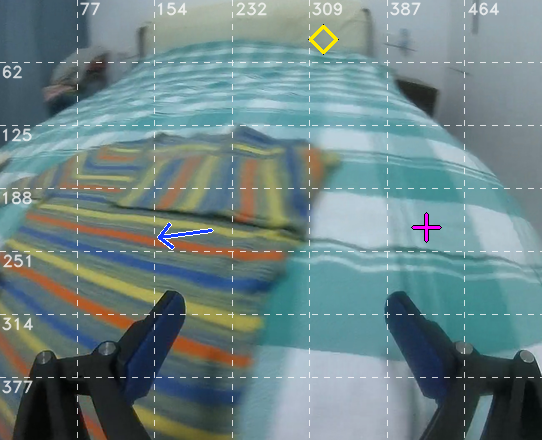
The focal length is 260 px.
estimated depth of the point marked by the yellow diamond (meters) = 1.278
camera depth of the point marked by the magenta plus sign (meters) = 0.212
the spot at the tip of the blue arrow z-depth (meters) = 0.213
